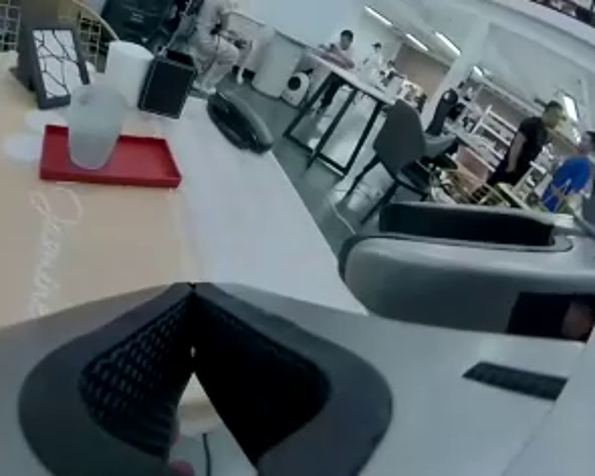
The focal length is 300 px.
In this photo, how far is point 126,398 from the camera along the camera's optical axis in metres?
0.075

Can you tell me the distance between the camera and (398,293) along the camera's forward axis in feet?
0.340

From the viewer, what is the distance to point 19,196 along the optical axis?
9.53 inches

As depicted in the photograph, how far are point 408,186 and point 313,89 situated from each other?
2.030m

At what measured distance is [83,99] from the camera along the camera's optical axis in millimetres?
268

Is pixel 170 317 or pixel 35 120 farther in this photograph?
pixel 35 120

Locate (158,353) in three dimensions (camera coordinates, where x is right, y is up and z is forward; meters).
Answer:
(-0.039, -0.037, 0.088)

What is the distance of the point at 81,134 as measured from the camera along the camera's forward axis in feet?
0.939

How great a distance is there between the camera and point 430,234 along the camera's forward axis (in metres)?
0.193

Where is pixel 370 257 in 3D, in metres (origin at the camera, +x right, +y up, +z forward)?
(0.023, -0.006, 0.105)

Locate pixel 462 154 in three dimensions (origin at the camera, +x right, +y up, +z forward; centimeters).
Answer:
(228.4, 98.3, 410.1)

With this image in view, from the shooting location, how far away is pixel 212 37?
1.933 metres

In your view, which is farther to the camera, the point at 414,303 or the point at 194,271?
the point at 194,271

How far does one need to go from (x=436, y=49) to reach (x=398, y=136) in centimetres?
354.7

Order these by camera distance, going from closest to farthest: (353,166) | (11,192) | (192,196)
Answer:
(11,192)
(192,196)
(353,166)

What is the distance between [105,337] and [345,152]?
3042 millimetres

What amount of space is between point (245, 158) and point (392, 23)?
17.069 feet

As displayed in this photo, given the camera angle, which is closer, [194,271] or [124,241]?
[124,241]

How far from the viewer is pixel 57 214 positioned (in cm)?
26.6

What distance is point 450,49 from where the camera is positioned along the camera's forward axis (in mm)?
4155

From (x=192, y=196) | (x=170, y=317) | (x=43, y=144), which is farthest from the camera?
(x=192, y=196)

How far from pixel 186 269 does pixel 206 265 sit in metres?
0.027
